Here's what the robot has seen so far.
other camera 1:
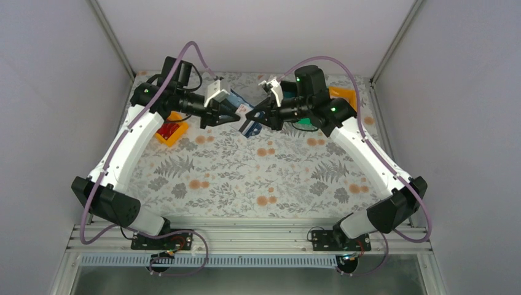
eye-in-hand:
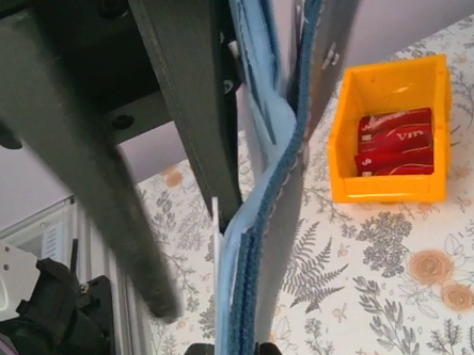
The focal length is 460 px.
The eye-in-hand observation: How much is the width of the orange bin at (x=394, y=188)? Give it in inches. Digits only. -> 4.9
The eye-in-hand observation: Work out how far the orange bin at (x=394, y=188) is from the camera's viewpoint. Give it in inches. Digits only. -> 19.4
